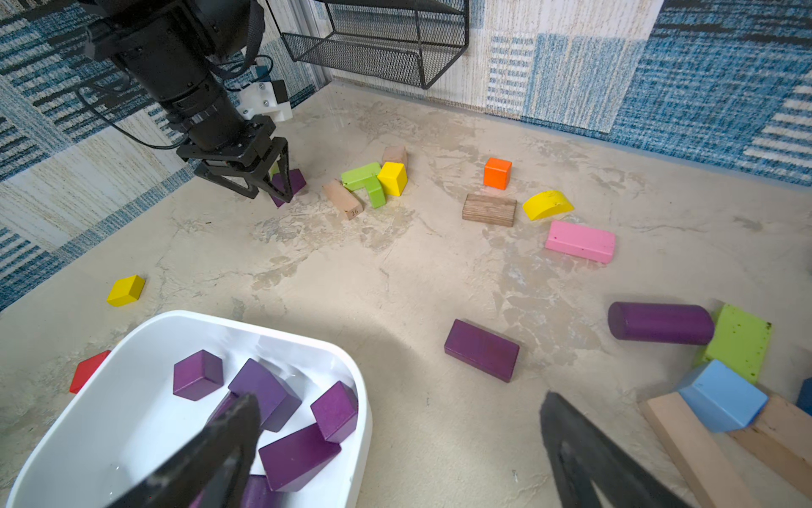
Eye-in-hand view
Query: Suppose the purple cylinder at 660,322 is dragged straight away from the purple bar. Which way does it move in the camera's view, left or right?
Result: right
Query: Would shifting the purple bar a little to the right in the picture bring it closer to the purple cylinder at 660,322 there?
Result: yes
